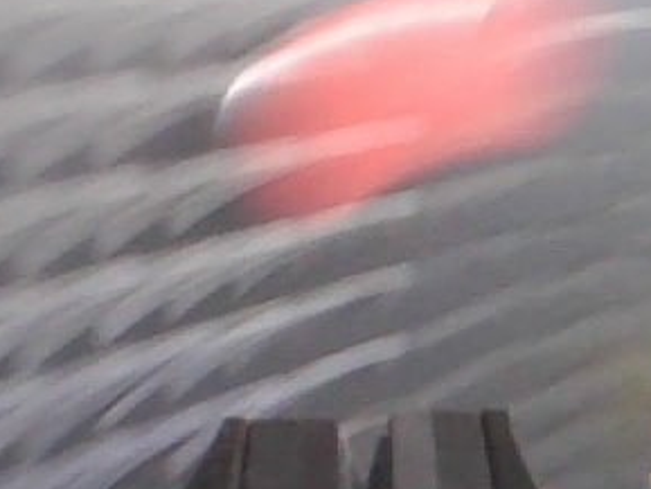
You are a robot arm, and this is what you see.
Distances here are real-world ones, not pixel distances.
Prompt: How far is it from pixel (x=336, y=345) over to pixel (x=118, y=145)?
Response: 8.1cm.

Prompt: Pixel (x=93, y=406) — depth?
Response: 22.8cm.

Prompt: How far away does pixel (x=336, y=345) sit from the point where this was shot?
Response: 27.1cm.

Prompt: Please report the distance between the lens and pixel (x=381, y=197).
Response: 27.2cm.

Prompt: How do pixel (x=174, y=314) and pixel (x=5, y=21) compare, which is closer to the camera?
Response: Pixel (x=5, y=21).

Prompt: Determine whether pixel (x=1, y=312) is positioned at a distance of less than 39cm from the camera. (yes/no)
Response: Yes.

